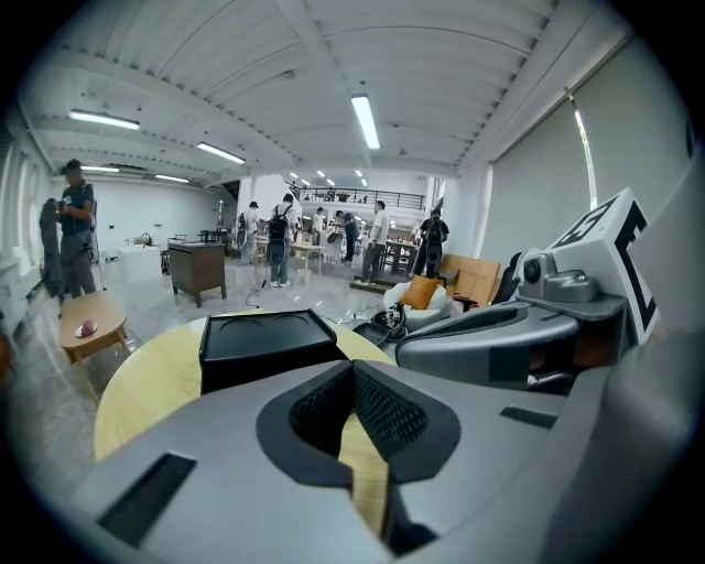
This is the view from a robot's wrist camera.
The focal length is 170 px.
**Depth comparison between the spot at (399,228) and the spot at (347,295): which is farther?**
spot at (399,228)

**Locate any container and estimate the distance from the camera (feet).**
(264,342), 1.0ft

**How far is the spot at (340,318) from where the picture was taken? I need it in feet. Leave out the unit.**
7.5

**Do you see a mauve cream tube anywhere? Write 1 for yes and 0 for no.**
0

